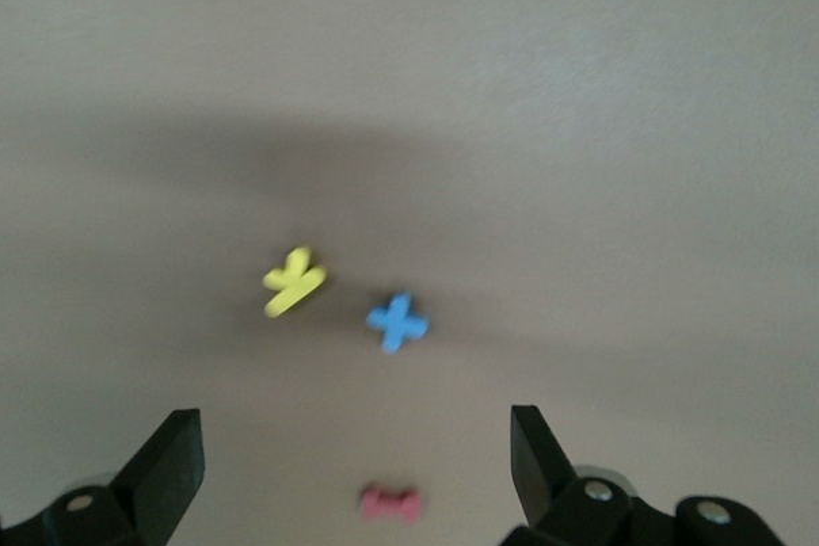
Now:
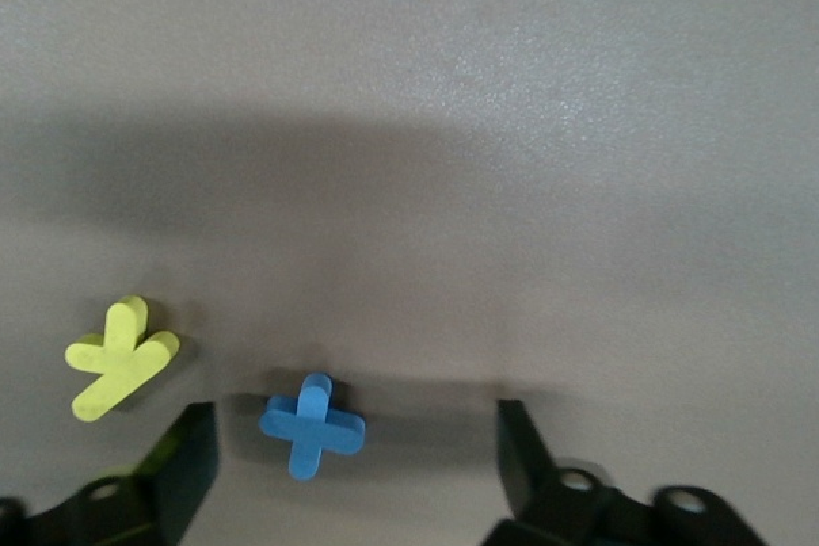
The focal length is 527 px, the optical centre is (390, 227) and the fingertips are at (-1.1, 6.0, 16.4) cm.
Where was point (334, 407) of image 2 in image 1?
[410, 310]
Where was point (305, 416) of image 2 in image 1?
[392, 317]
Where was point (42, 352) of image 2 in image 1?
[247, 279]
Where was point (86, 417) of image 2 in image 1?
[271, 316]
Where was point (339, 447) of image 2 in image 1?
[411, 335]
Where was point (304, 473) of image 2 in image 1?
[390, 350]
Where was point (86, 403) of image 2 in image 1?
[271, 307]
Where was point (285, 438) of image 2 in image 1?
[380, 329]
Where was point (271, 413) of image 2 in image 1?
[372, 315]
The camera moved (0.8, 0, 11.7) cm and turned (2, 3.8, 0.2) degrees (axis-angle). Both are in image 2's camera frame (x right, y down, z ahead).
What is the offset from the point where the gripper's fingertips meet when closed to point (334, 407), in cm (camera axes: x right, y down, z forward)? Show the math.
In image 1: (410, 310)
Lens distortion: small
With the camera's turn undone = (410, 310) rotated by (-2, -3.8, -0.2) degrees = (375, 329)
Disparity in y = 329 - 407 = -78 px
Pixels from centre = 329 - 227 = 102 px
Depth = (focal length × move down - pixels from centre × move ahead) / disparity = (527 × 0 - 102 × 11.7) / (-78) = (0 - 1193.4) / (-78) = -1193.4 / (-78) = 15.3 cm
Right of the camera = (x - centre x) × depth / focal length = (334 - 390) × 15.3 / 527 = -1.6 cm
Down from the camera = (y - centre y) × depth / focal length = (407 - 227) × 15.3 / 527 = 5.2 cm
From the fingertips = (right, down, depth) - fingertips = (-1.6, 5.2, 15.3) - (-1.1, 6.0, 16.4) = (-0.5, -0.8, -1.1) cm
Between the fingers? yes
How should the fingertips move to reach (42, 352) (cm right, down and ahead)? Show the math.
In image 1: (247, 279)
Lens distortion: small
With the camera's turn undone = (247, 279) rotated by (-2, -3.8, -0.2) degrees = (208, 299)
Disparity in x = 208 - 42 = 166 px
Pixels from centre = 208 - 390 = -182 px
Depth = (focal length × move right - pixels from centre × move ahead) / disparity = (527 × 0.8 - (-182) × 11.7) / 166 = (421.6 - (-2129.4)) / 166 = 2551 / 166 = 15.4 cm
Right of the camera = (x - centre x) × depth / focal length = (42 - 390) × 15.4 / 527 = -10.2 cm
Down from the camera = (y - centre y) × depth / focal length = (352 - 227) × 15.4 / 527 = 3.7 cm
From the fingertips = (right, down, depth) - fingertips = (-10.2, 3.7, 15.4) - (-1.1, 6.0, 16.4) = (-9.1, -2.3, -1.0) cm
Between the fingers? no
